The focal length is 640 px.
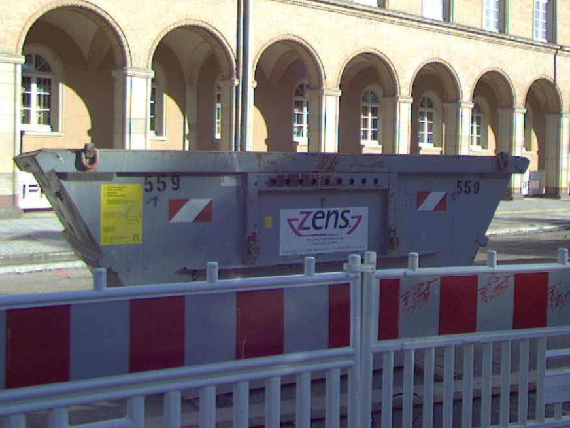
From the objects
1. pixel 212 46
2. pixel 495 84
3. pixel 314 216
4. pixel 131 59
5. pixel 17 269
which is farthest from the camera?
pixel 495 84

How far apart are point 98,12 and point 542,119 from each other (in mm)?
18981

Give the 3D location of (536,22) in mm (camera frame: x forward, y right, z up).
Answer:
(25599, 10236, 7450)

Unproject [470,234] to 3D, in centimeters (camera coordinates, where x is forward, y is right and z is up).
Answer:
(509, 146, -15)

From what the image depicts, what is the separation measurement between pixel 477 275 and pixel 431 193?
439 centimetres

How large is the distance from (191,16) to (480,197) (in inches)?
501

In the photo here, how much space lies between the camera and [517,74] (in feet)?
79.6

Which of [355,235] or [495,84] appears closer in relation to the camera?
[355,235]

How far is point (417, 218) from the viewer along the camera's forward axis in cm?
479

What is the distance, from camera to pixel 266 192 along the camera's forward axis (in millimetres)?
4253

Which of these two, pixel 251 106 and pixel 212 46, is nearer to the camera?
pixel 212 46

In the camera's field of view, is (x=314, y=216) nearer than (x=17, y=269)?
Yes

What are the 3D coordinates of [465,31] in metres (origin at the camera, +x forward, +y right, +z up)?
(22.41, 6.43, 6.20)

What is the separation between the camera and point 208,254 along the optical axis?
4.10 m

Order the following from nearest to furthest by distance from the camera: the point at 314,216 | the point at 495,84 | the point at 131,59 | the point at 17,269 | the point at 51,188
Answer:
the point at 51,188 → the point at 314,216 → the point at 17,269 → the point at 131,59 → the point at 495,84

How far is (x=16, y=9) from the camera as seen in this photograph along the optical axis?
44.6 ft

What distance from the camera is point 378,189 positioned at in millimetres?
4611

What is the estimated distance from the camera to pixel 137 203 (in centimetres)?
387

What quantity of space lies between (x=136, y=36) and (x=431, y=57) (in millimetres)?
10637

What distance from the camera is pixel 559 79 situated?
84.7 feet

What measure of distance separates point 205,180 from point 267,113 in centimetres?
1785

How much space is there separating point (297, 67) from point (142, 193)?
61.9 feet

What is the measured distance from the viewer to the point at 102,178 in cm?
379
